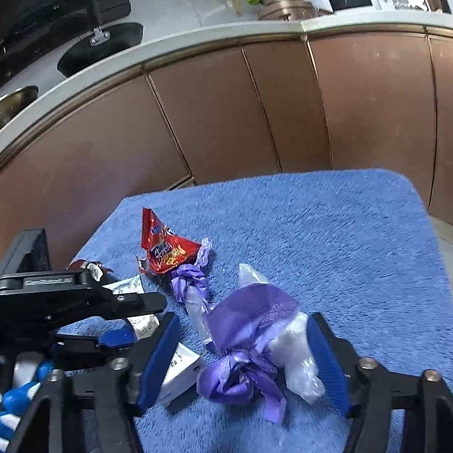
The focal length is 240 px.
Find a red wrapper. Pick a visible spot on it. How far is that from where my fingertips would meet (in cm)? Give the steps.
Where the fingertips would meet: pixel (245, 321), depth ≈ 12.9 cm
Red wrapper: pixel (168, 250), depth ≈ 25.0 cm
Ahead = object depth - fingertip depth = 25.0 - 12.9 = 12.1 cm
Right of the fingertips ≈ -8.2 cm
Down from the fingertips ≈ -4.2 cm
Straight-line distance = √(ahead² + right² + down²) = √(12.1² + (-8.2)² + (-4.2)²) = 15.2 cm
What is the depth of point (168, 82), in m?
0.443
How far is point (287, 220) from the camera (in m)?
0.267
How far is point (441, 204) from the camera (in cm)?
60.4
